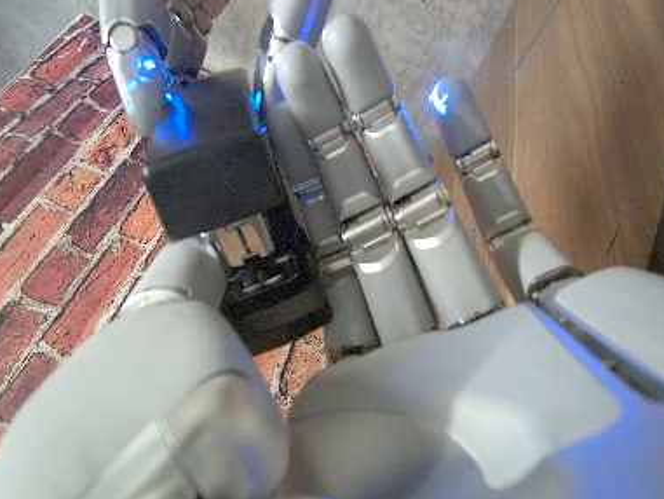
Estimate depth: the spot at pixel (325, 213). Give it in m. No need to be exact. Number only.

0.11

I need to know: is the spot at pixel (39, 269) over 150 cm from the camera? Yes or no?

no

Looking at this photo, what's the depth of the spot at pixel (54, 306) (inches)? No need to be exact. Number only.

23

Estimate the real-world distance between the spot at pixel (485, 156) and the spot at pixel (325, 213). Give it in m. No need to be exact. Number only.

0.05

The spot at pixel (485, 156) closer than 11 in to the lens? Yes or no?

yes

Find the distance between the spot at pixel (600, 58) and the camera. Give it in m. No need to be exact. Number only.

0.34

